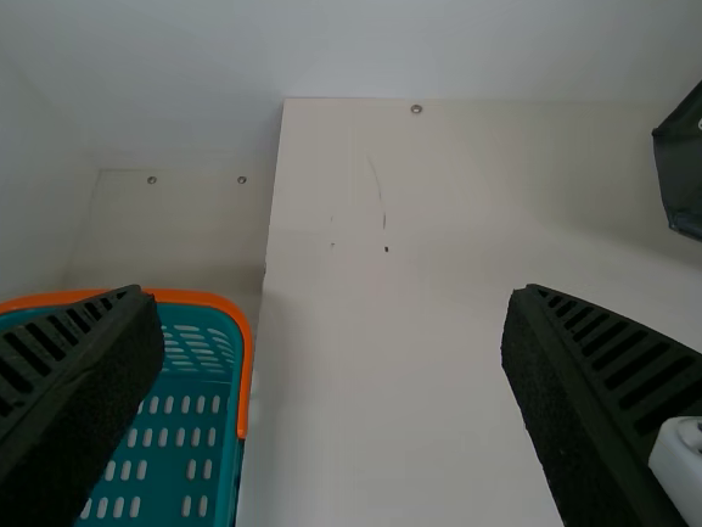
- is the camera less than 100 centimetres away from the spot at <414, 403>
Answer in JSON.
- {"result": true}
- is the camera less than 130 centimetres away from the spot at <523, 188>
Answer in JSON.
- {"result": true}
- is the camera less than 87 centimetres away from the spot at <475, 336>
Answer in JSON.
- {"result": true}
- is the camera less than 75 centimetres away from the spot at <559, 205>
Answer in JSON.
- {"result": true}
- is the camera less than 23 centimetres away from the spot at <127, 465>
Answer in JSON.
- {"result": false}
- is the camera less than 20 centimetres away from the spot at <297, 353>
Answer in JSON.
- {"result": false}
